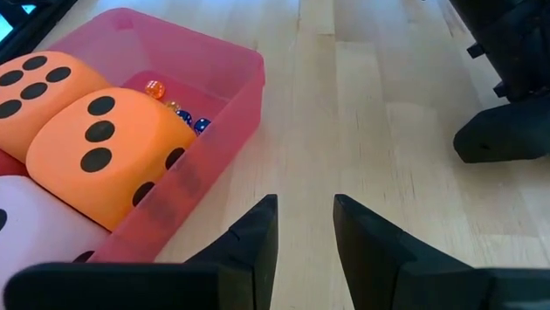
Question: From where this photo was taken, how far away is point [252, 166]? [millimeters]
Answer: 249

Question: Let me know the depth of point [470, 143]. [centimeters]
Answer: 23.0

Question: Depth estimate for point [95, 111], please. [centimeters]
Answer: 18.2

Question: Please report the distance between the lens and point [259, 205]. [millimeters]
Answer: 94

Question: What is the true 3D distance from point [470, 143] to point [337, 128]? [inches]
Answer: 4.4

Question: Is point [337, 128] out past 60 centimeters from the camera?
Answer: No.

